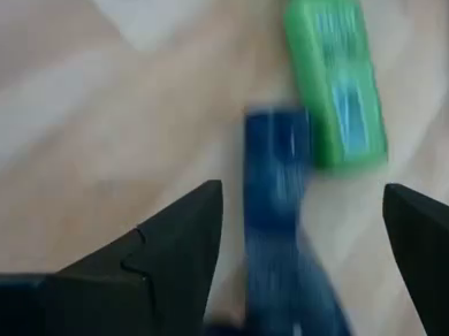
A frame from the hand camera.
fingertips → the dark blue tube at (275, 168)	2.8cm.
